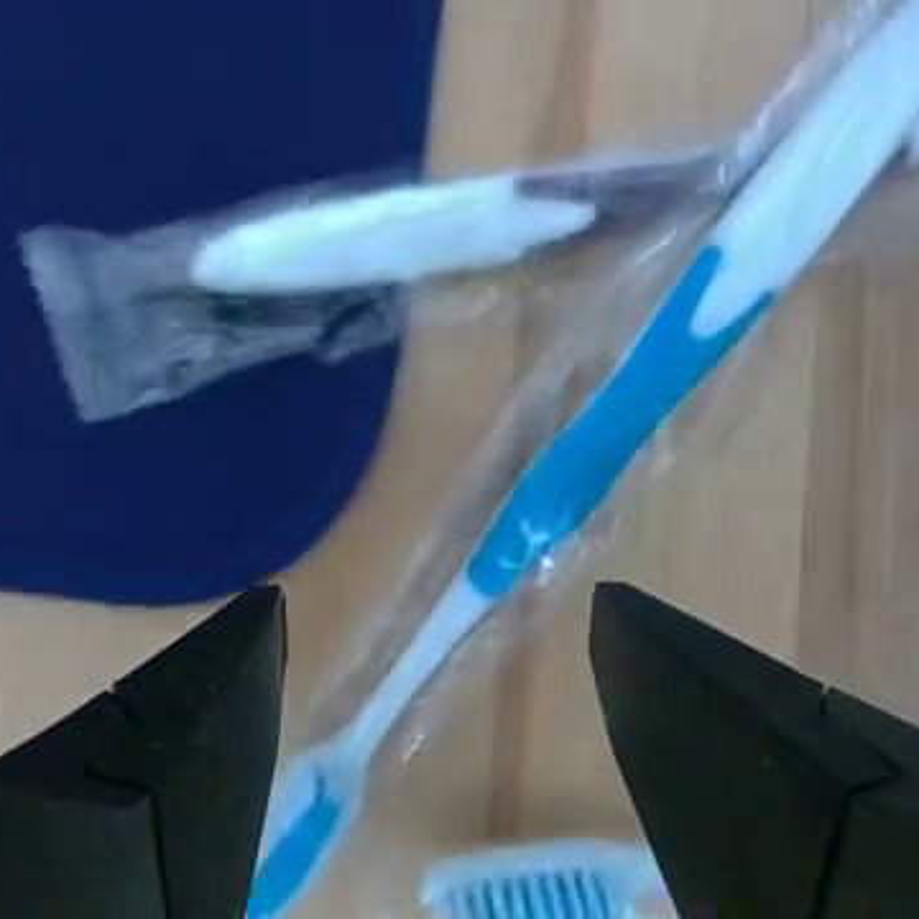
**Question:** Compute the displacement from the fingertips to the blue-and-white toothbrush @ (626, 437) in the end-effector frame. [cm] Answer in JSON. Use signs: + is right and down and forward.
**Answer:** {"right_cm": 3.2, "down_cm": -1.6, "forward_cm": 2.6}

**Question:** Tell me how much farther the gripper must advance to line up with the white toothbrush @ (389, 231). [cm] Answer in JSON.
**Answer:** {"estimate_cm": 3.6}

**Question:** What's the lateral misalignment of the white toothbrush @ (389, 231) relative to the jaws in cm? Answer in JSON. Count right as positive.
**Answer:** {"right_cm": -0.5}

